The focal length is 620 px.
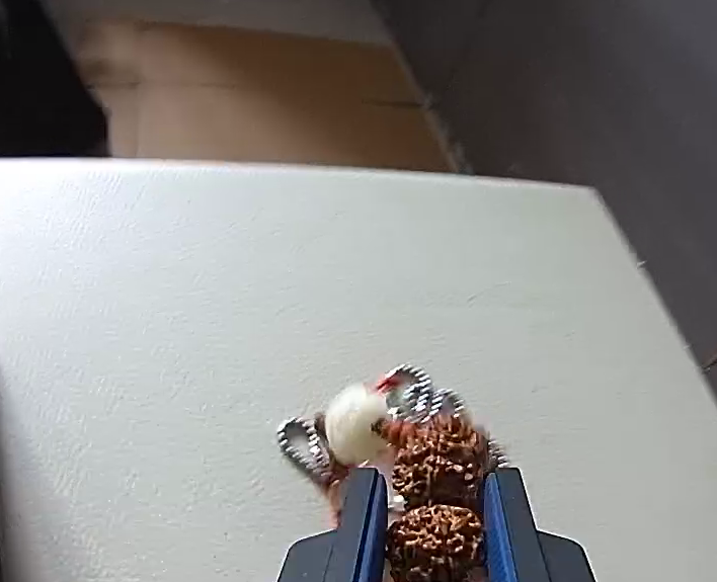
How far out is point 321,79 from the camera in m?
1.17

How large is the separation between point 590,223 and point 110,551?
0.933 feet

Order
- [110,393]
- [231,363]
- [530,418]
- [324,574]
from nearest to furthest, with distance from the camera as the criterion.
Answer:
[324,574]
[110,393]
[231,363]
[530,418]

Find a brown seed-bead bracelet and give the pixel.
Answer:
(440,538)

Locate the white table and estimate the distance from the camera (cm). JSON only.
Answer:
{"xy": [184, 311], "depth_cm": 21.9}

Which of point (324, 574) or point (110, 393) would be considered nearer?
point (324, 574)

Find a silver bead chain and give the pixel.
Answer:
[417,397]

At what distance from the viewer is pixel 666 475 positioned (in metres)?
0.23

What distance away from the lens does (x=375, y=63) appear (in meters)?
1.27

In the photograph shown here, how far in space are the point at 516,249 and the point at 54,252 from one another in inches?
8.15

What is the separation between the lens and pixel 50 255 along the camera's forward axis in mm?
215

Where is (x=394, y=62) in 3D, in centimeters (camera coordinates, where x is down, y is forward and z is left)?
(-50.1, 130.1, -7.0)

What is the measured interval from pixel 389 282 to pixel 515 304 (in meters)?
0.06

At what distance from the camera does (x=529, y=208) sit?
0.32 m

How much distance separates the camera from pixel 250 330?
0.22 meters

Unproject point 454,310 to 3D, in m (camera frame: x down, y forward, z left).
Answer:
(0.008, 0.258, -0.040)

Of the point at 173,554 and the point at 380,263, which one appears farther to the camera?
the point at 380,263

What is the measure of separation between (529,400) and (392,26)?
4.250ft

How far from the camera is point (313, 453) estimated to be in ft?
0.65

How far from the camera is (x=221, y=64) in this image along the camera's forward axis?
1.11 metres
